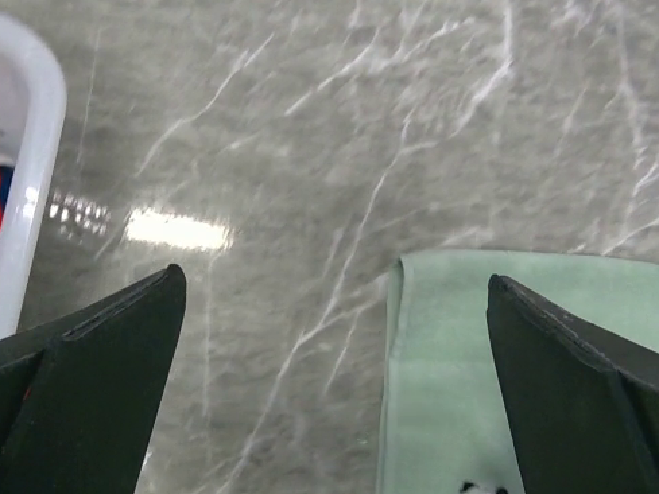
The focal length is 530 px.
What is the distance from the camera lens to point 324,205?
35.2 cm

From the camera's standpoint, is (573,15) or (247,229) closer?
(247,229)

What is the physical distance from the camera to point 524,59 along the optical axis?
1.306 ft

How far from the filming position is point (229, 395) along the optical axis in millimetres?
327

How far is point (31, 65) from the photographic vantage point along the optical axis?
0.221 m

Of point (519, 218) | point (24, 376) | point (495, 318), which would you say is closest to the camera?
point (24, 376)

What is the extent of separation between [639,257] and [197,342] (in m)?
0.336

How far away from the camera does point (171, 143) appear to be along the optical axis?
335mm

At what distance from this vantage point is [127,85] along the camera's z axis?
333mm

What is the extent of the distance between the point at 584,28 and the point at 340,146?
237mm

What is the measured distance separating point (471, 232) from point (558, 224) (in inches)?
2.92

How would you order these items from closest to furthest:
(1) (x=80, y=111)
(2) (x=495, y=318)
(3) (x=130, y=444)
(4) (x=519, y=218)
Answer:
1. (3) (x=130, y=444)
2. (2) (x=495, y=318)
3. (1) (x=80, y=111)
4. (4) (x=519, y=218)

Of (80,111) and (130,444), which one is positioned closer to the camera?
(130,444)

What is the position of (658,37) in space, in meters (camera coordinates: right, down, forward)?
(0.284, -0.182, 0.431)

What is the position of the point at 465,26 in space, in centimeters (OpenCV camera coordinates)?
(10.4, -16.9, 39.0)

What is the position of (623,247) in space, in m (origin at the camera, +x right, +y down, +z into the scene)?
(0.230, 0.000, 0.400)

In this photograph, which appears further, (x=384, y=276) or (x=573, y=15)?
(x=573, y=15)

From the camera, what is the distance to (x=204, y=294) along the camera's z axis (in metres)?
0.330

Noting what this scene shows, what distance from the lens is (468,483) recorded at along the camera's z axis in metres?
0.351

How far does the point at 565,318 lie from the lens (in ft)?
0.351

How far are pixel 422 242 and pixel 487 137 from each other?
96mm

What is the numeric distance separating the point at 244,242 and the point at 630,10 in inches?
14.98

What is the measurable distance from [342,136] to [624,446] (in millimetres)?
307
